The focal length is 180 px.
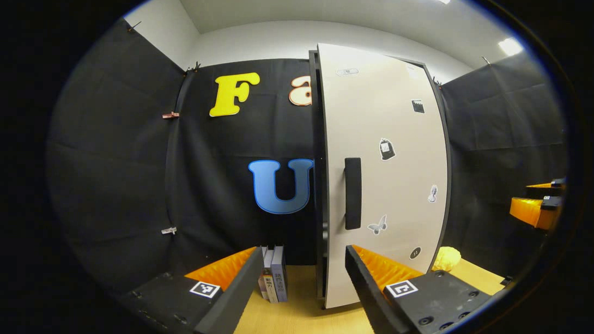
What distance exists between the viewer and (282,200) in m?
0.83

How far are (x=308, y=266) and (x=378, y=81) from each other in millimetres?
976

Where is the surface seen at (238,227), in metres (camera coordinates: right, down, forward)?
(-0.302, 0.354, 0.816)

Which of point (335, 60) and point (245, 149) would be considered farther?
point (245, 149)

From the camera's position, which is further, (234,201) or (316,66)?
(234,201)

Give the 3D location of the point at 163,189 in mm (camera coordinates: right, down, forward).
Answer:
(-723, 138, 730)

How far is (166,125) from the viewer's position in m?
0.76

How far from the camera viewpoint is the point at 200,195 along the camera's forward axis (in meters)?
0.82

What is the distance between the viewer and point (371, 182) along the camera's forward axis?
1.145 feet

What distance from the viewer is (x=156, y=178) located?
68.6 cm

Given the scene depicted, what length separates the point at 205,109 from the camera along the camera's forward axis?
0.84 meters

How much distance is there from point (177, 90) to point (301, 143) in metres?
0.88

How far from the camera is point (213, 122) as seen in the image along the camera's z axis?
84.2 centimetres

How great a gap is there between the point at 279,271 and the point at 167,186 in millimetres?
763

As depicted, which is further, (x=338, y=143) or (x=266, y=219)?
(x=266, y=219)

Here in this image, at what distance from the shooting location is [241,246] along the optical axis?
32.05 inches

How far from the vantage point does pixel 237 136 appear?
0.84m

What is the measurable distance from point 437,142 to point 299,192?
64.1cm

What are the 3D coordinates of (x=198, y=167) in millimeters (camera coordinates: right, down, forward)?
(-528, 4, 824)

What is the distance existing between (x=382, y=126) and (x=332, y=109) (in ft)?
0.41

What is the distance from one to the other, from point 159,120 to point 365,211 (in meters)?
1.04
